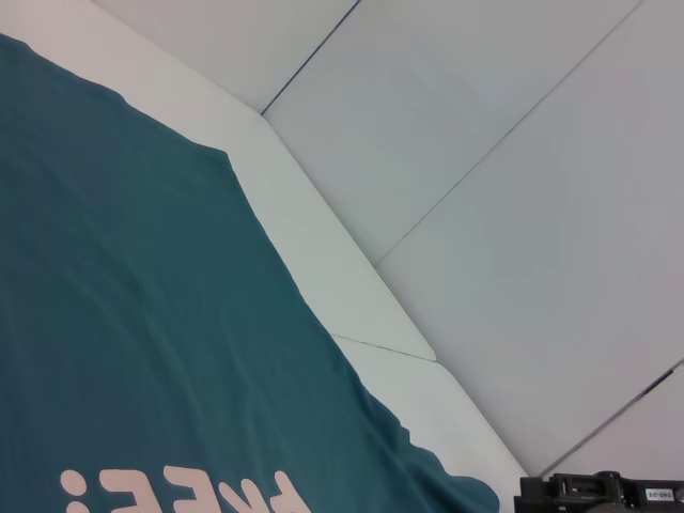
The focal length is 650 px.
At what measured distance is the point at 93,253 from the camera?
450 mm

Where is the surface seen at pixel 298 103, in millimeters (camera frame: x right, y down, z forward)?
(-64, -280, 1154)

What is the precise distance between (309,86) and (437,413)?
646 millimetres

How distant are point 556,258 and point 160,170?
520 millimetres

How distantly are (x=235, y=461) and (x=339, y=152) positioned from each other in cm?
75.6

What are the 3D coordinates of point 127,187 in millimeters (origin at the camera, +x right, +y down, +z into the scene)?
(-178, -63, 563)

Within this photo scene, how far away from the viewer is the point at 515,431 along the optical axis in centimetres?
85.6

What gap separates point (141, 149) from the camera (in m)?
0.646

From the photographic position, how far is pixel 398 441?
0.567 meters

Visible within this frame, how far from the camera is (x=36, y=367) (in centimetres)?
33.6

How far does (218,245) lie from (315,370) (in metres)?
0.151

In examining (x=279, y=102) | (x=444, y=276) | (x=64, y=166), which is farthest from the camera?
(x=279, y=102)

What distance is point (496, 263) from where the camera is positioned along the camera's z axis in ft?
2.977

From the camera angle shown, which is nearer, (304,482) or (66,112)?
(304,482)

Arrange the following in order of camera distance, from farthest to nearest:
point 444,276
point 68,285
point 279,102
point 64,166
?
point 279,102 > point 444,276 > point 64,166 > point 68,285

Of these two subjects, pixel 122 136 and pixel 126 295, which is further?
pixel 122 136

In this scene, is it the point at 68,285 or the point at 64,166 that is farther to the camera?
the point at 64,166

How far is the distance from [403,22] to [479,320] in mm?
498

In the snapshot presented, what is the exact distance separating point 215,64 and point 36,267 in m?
0.746

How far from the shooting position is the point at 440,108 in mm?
994

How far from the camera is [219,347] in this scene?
1.582ft

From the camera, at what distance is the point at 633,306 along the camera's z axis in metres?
0.806

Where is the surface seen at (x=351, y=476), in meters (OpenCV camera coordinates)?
(0.012, 0.161, 0.487)
